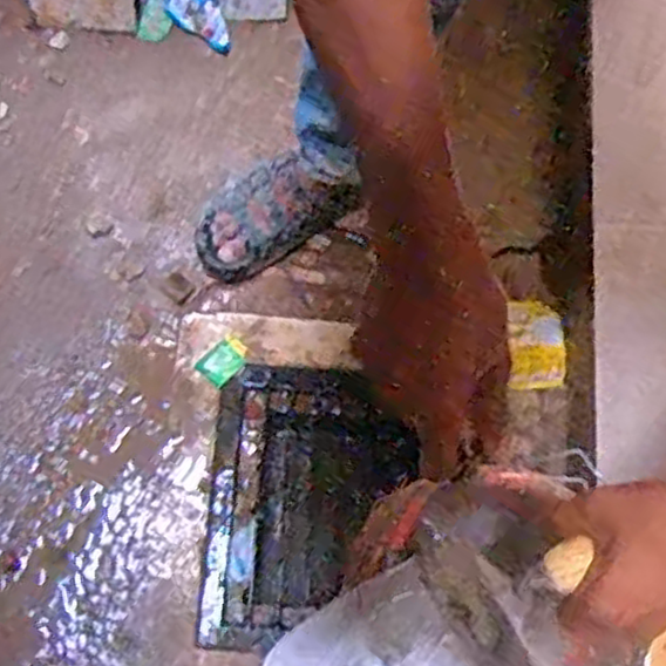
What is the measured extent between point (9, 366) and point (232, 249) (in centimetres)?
31.0

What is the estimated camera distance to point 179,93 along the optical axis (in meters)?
1.153

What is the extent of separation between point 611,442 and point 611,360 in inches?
3.96

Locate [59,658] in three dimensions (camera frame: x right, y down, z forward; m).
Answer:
(-0.312, 0.371, 0.931)

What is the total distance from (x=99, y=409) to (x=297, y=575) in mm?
315

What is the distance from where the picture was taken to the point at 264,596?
99.6 cm

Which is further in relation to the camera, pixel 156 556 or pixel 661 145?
pixel 661 145

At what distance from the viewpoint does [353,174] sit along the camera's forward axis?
41.57 inches

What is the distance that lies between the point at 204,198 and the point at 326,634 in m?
0.704

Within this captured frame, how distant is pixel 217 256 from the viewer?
41.34 inches

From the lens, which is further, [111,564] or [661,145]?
[661,145]

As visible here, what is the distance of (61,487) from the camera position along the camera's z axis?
98.3 cm

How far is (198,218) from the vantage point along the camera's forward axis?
1082 mm

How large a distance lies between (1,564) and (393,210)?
646mm

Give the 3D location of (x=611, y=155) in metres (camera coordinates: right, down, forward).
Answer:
(0.349, -0.222, 1.087)

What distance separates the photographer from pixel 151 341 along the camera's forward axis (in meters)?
1.044

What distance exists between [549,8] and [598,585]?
2.705 ft

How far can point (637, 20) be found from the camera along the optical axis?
1.097 metres

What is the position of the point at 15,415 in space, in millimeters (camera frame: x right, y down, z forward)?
(-386, 101, 1001)

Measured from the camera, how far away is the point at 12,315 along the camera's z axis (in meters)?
1.027
